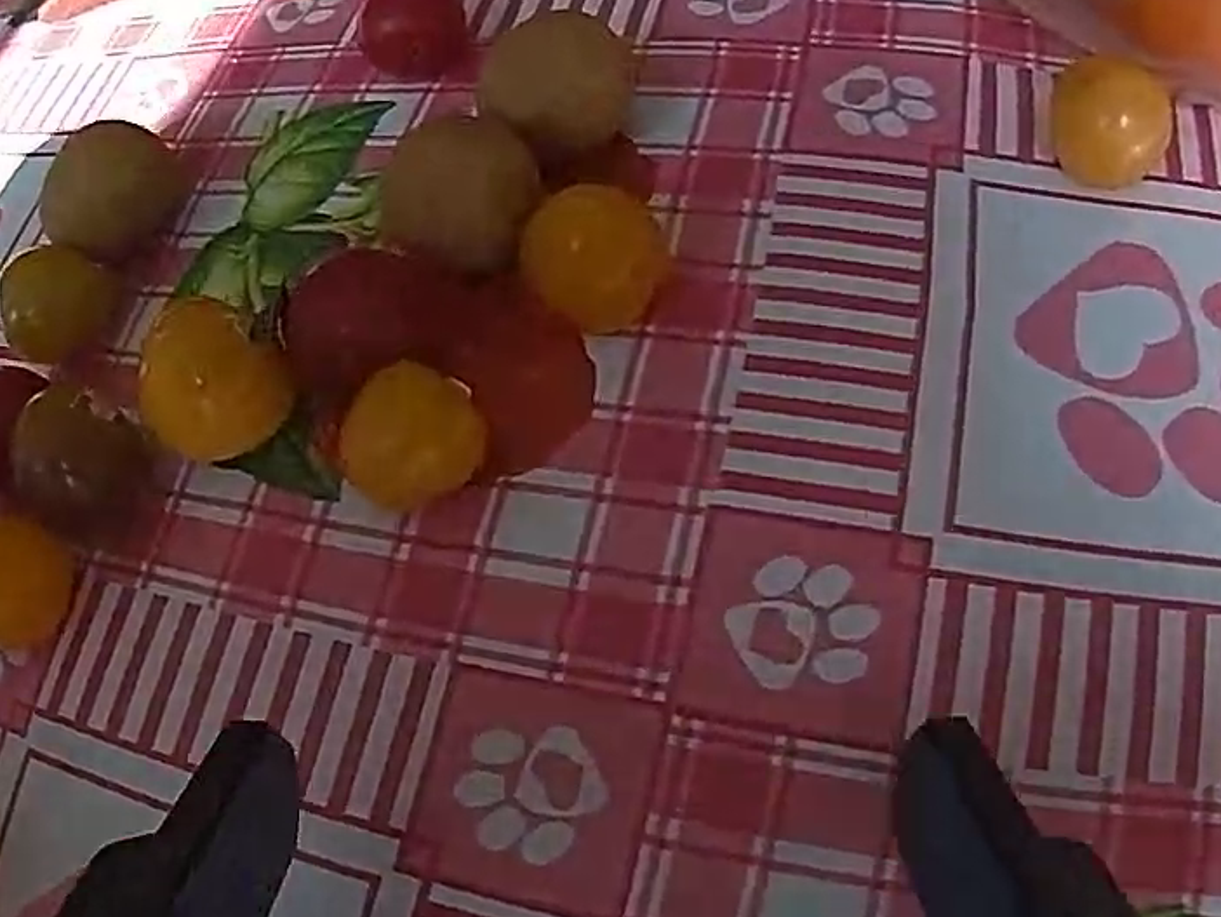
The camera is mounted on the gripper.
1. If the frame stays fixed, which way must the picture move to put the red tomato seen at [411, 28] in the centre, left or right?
right
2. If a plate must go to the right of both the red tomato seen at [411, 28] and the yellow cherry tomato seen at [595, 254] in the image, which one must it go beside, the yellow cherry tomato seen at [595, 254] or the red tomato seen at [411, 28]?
the yellow cherry tomato
